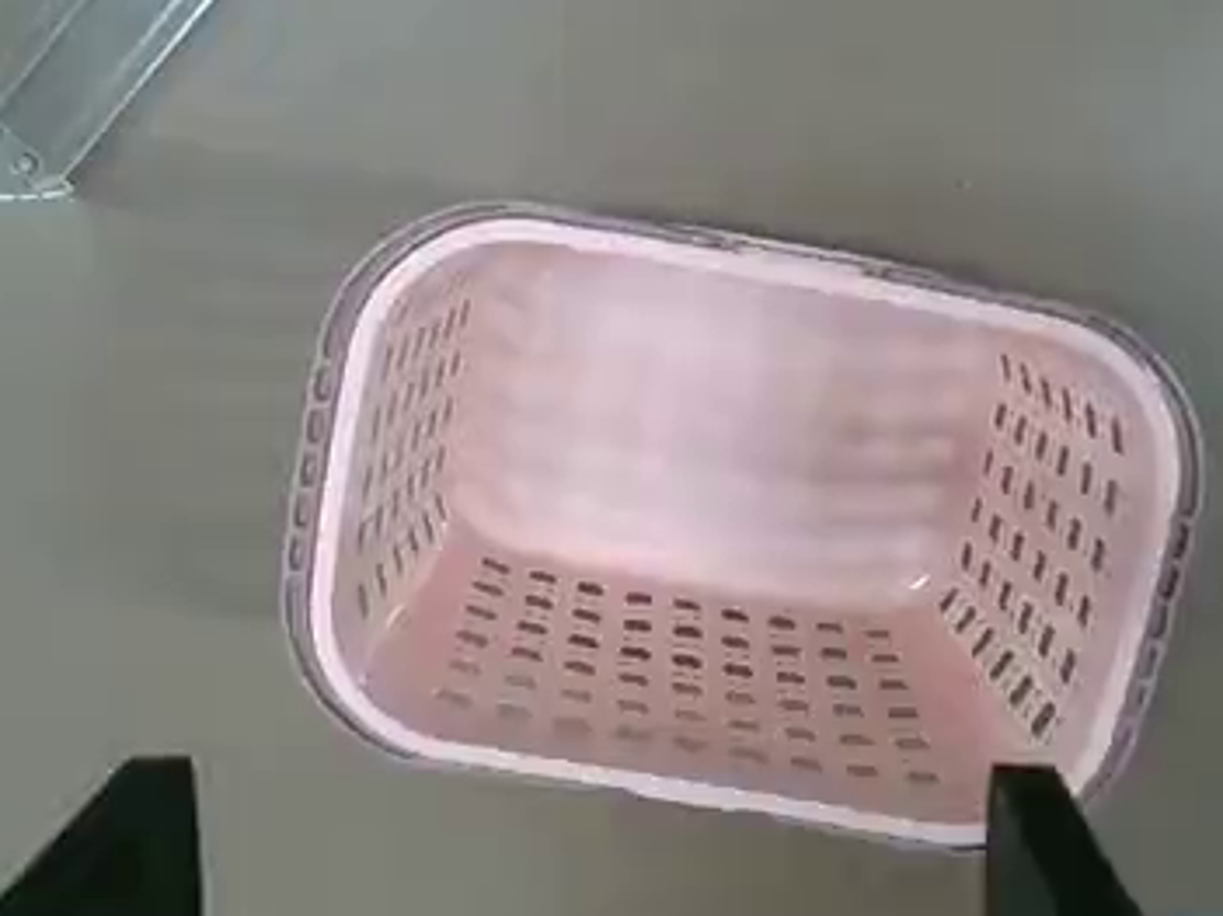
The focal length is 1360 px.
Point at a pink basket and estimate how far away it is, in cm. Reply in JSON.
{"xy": [684, 517], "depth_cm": 62.7}
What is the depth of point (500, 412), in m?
0.616
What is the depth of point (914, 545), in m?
0.631
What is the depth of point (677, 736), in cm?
50.8
